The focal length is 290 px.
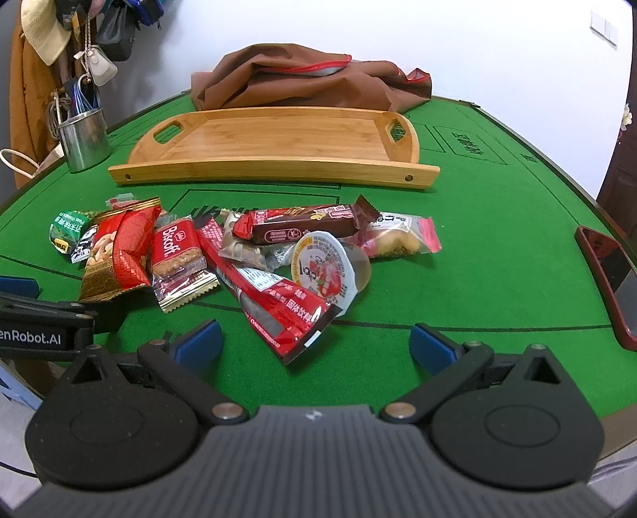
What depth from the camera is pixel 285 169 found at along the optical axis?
0.937 ft

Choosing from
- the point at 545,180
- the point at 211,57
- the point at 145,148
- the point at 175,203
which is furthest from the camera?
the point at 211,57

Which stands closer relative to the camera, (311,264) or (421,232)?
(311,264)

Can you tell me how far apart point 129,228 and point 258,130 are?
28.6cm

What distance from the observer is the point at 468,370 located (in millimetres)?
70

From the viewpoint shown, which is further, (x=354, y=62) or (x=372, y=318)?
(x=354, y=62)

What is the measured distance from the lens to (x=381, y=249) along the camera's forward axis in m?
0.200

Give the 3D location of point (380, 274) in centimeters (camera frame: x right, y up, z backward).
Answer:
(4.5, -1.4, -19.9)

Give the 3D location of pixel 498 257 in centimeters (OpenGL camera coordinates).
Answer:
(15.5, -0.3, -21.5)

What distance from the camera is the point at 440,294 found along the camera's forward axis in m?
0.184

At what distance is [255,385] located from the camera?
0.447 ft

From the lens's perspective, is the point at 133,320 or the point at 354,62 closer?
the point at 133,320

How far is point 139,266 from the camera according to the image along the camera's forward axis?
0.167 metres

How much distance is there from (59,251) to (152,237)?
130mm

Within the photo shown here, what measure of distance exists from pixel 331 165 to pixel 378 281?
0.450 feet

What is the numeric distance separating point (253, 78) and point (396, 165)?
334 mm

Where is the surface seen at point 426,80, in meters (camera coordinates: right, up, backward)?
(0.321, 0.495, -0.703)

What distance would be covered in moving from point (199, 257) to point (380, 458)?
0.158m

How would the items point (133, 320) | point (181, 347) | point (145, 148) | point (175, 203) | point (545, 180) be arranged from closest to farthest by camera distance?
point (181, 347), point (133, 320), point (175, 203), point (145, 148), point (545, 180)

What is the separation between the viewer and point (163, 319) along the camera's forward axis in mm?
164

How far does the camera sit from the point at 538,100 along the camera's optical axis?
2.378ft

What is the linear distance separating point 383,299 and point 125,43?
0.956m

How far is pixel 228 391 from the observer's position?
13.2cm
